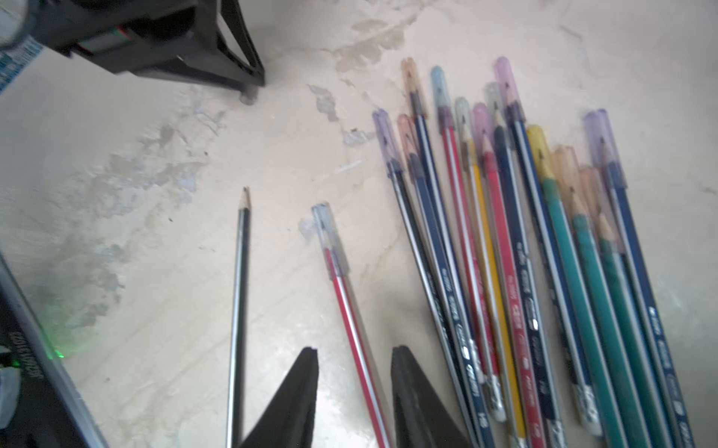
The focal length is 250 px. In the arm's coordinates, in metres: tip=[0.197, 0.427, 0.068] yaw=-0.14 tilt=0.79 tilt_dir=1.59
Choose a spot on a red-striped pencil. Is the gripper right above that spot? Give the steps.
Red-striped pencil: pixel (347, 310)
Where the gripper would land: (371, 347)
Error right in the picture ≈ -0.014 m
Error up in the picture ≈ 0.019 m
Picture right, in the arm's axes = (cos(yaw), sin(yaw)) = (cos(-0.14), sin(-0.14)) = (0.990, -0.140)
Picture up, in the arm's axes = (-sin(yaw), cos(yaw)) = (0.140, 0.990)
Move = error right * picture right + error up * picture up = -0.014 * (0.990, -0.140) + 0.019 * (0.140, 0.990) = (-0.011, 0.021) m
Target = tip + move = (0.197, 0.427) + (-0.011, 0.021) = (0.186, 0.448) m
Distance to move = sqrt((-0.011)^2 + 0.021^2) = 0.024 m
Lined up (within 0.02 m)? 0.024 >= 0.02, so no
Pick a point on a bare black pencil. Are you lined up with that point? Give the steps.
Bare black pencil: pixel (241, 290)
Where the gripper would land: (371, 347)
Error right in the picture ≈ -0.084 m
Error up in the picture ≈ 0.031 m
Picture right, in the arm's axes = (cos(yaw), sin(yaw)) = (cos(-0.14), sin(-0.14)) = (0.990, -0.140)
Picture up, in the arm's axes = (-sin(yaw), cos(yaw)) = (0.140, 0.990)
Move = error right * picture right + error up * picture up = -0.084 * (0.990, -0.140) + 0.031 * (0.140, 0.990) = (-0.079, 0.042) m
Target = tip + move = (0.197, 0.427) + (-0.079, 0.042) = (0.118, 0.469) m
Distance to move = sqrt((-0.079)^2 + 0.042^2) = 0.089 m
Lined up (within 0.02 m)? 0.089 >= 0.02, so no
